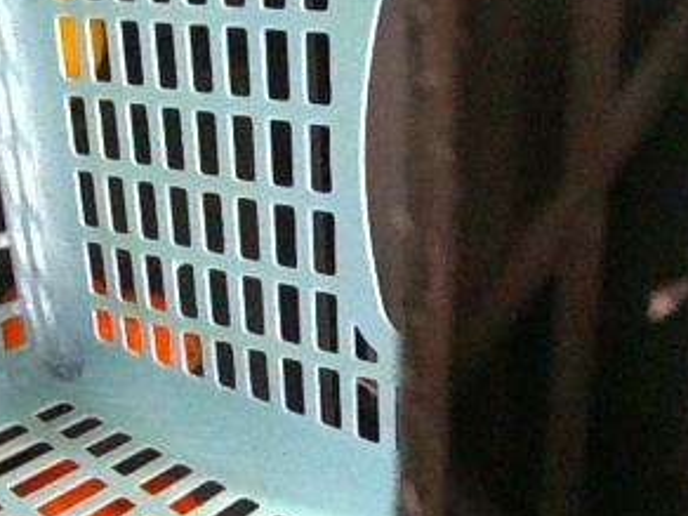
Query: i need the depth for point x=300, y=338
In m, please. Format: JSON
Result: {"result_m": 0.306}
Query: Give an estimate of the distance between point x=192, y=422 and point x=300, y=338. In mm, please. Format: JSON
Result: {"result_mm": 61}
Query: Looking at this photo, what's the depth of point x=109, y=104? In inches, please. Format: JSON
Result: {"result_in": 16.6}
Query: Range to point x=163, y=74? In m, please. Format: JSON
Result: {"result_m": 0.306}
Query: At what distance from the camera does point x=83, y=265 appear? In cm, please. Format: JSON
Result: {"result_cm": 35.5}
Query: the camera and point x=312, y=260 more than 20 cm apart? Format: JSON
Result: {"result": true}
